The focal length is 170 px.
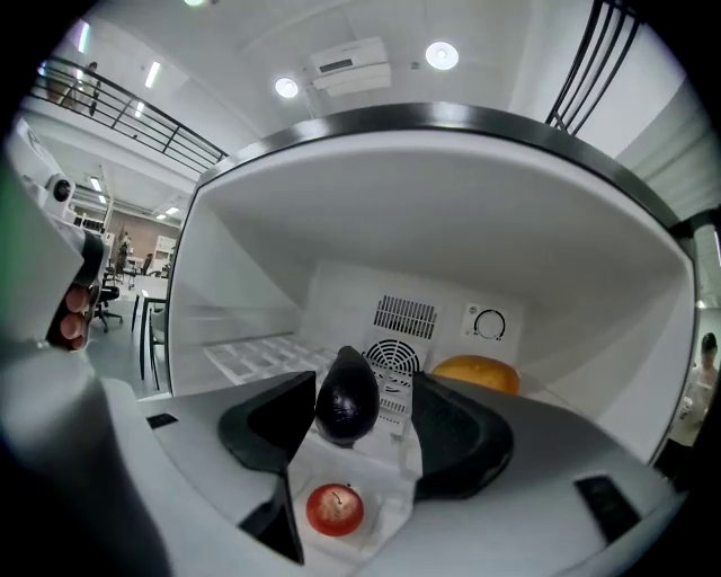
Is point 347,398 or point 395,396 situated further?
point 395,396

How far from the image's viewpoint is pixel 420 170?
57 millimetres

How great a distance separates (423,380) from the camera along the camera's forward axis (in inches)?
3.04

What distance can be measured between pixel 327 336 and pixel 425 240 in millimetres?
221

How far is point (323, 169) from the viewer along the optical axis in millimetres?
69

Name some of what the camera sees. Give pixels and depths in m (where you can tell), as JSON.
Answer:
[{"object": "dark purple eggplant", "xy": [346, 398], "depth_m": 0.077}, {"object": "orange fruit", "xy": [475, 373], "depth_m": 0.127}, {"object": "red round fruit", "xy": [335, 509]}]

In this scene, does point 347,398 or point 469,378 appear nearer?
point 347,398

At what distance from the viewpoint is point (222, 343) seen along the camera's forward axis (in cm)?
16.1

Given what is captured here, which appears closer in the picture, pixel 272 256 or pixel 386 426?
pixel 386 426

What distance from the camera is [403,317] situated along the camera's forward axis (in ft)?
0.79

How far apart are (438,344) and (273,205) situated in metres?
0.25

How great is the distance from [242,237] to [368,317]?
0.20 metres

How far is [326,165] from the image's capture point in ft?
0.22

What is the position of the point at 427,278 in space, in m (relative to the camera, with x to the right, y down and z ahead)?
(0.095, -0.012, 0.235)

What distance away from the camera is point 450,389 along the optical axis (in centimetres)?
6.5

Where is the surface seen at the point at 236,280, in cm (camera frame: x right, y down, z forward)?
(-14.3, -0.9, 16.8)

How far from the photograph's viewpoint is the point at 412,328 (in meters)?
0.23

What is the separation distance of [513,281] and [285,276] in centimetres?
28.9
